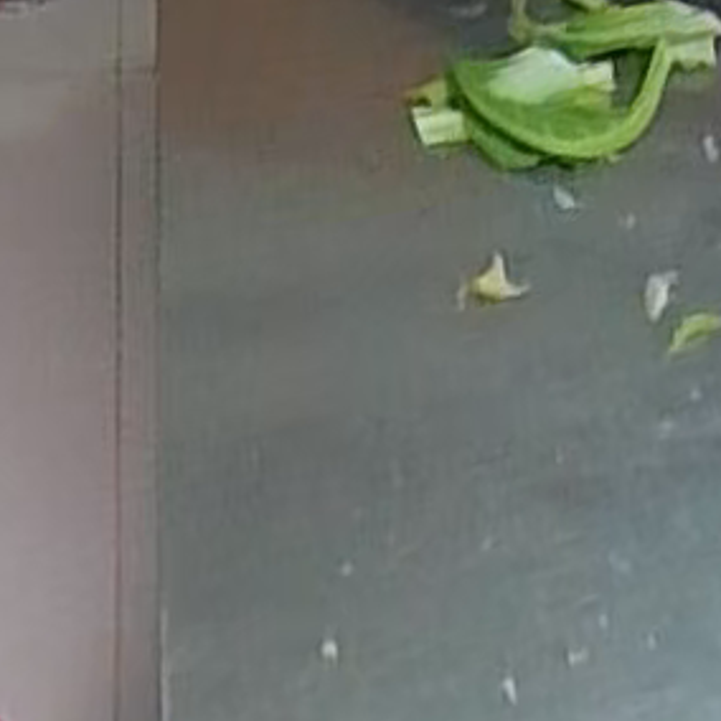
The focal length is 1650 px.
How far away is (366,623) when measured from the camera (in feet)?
1.978

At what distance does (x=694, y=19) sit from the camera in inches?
30.60

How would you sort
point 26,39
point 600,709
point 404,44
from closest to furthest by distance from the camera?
point 600,709 < point 404,44 < point 26,39

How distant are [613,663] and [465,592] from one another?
58 mm

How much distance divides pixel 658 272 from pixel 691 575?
0.138 m

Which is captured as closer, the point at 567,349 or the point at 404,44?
the point at 567,349

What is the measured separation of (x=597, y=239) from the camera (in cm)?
70.4

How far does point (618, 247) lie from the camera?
701 mm

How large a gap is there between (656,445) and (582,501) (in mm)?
41

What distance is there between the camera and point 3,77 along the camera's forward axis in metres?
1.903

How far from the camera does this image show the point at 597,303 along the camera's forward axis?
2.248 ft

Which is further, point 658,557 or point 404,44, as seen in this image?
point 404,44

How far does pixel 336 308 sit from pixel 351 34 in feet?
0.963

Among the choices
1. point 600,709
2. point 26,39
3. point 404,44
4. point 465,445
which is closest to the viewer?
point 600,709

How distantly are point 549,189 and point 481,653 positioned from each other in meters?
0.221

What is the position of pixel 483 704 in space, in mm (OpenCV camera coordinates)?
(42, 118, 582)

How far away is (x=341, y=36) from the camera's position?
0.961 meters

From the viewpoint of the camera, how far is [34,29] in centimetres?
191.5

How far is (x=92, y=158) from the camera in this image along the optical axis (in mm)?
1869

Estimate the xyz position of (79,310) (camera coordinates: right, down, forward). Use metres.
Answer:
(-0.332, -0.059, 1.964)

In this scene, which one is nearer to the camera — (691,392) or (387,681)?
(387,681)

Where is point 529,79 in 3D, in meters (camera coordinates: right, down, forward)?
(0.077, -0.127, 0.741)

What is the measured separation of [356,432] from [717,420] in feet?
0.468
